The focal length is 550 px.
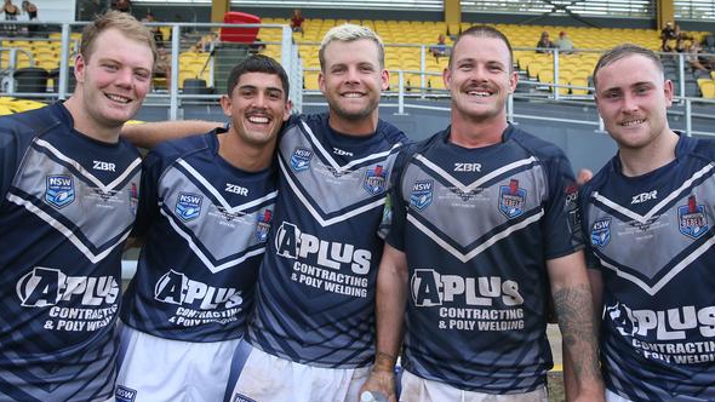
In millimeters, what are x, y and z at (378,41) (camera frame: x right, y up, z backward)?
(98, 736, -2524)

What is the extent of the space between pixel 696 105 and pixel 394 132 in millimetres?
10964

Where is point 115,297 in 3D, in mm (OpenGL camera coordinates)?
(-966, -385, -2215)

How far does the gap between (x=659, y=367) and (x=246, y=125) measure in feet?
6.29

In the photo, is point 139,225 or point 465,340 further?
point 139,225

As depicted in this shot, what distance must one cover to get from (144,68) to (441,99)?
8202 mm

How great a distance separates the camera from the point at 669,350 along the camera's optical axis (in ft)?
6.24

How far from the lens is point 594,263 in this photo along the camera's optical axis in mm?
2141

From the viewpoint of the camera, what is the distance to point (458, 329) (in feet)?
6.88

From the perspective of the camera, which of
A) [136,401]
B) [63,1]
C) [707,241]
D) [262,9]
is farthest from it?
[262,9]

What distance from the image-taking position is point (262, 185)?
2.56 m

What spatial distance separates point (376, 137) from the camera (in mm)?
2515

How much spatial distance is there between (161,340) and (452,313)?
127 cm

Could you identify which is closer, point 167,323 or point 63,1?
point 167,323

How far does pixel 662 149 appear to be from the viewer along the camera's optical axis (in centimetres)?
205

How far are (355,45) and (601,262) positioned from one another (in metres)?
1.37

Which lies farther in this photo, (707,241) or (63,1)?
(63,1)

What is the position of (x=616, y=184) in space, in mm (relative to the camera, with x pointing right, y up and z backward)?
(993, 63, -2092)

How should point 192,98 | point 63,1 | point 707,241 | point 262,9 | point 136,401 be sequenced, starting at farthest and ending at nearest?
point 262,9
point 63,1
point 192,98
point 136,401
point 707,241

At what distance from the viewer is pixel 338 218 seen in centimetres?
235

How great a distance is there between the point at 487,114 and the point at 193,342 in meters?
1.58

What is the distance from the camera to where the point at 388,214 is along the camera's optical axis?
92.4 inches

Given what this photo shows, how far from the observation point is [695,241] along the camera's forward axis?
190 centimetres
